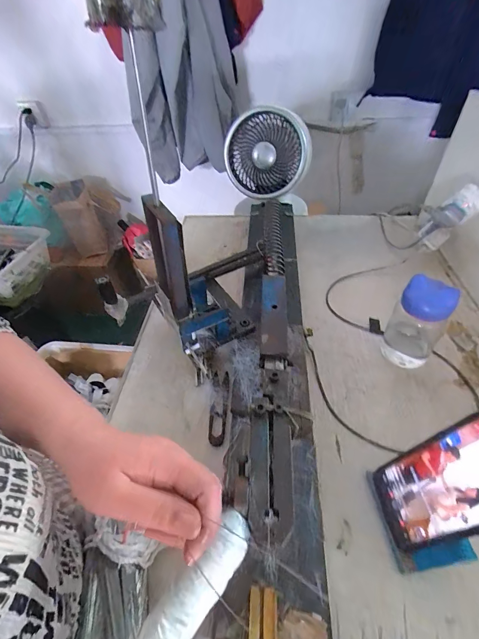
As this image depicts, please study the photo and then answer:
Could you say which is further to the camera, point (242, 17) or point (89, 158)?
point (89, 158)

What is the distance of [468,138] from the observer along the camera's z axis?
648 millimetres

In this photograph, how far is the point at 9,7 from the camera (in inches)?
39.51

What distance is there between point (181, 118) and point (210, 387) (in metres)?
0.91

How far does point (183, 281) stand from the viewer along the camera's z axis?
0.37 m

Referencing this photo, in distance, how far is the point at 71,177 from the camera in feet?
4.54

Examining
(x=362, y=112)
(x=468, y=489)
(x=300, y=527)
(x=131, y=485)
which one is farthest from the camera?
(x=362, y=112)

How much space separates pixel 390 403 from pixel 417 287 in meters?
0.17

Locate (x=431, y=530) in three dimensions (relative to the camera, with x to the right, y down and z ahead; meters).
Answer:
(0.182, 0.200, 0.300)

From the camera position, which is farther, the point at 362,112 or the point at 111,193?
the point at 111,193

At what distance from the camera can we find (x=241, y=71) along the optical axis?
3.282 ft

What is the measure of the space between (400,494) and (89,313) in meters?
1.45

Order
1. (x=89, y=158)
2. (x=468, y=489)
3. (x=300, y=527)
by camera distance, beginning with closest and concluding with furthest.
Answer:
(x=468, y=489) → (x=300, y=527) → (x=89, y=158)

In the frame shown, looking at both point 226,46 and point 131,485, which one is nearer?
point 131,485

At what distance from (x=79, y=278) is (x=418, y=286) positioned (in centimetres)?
140.2

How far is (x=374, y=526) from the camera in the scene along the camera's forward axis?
0.36m

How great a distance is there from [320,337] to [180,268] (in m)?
0.29

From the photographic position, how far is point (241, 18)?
91.2 cm

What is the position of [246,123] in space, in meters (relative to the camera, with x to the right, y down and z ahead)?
(0.018, -0.503, 0.814)

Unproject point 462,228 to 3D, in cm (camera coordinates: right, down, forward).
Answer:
(43.2, -17.7, 61.3)

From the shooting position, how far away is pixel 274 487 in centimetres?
24.6

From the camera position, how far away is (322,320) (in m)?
0.57

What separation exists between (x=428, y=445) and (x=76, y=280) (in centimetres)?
148.1
